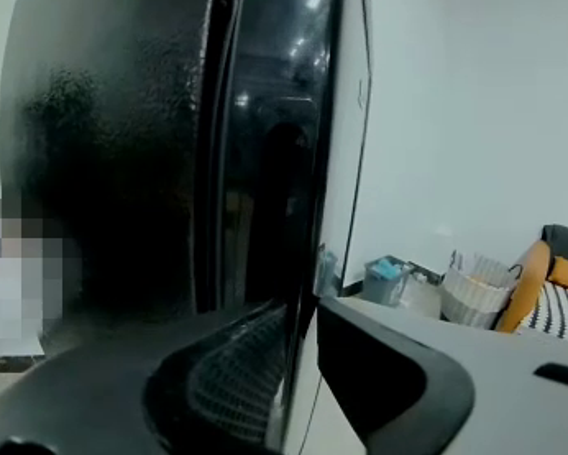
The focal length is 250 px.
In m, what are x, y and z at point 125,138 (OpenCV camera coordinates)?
(-0.077, -0.039, 0.103)

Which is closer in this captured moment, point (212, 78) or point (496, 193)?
point (212, 78)

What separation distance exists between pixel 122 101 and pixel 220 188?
6.5 centimetres

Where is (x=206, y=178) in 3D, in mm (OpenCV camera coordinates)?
(-36, -22, 110)

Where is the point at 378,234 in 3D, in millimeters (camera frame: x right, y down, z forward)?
(541, 50, 1381)

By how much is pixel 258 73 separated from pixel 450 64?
2031 mm

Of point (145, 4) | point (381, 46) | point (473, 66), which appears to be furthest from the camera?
point (473, 66)

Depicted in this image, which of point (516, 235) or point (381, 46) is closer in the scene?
point (381, 46)

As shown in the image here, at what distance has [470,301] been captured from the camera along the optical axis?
1.00 meters

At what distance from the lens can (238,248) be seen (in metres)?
0.12

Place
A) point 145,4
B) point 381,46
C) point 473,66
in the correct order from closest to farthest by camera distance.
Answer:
point 145,4
point 381,46
point 473,66

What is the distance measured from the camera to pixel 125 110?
0.325 ft

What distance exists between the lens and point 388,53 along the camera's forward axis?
39.43 inches

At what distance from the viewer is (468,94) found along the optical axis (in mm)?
1287

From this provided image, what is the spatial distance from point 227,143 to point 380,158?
1252mm

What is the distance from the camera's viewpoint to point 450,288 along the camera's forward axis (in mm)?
1125

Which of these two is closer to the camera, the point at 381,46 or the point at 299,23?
the point at 299,23

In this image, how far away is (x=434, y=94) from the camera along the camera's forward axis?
130.2cm

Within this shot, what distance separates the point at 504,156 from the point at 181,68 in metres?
1.89

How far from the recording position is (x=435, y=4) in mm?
1063

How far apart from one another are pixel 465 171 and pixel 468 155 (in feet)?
0.39

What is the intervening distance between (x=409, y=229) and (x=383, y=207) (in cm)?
38.6

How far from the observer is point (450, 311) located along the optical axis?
1.12 m
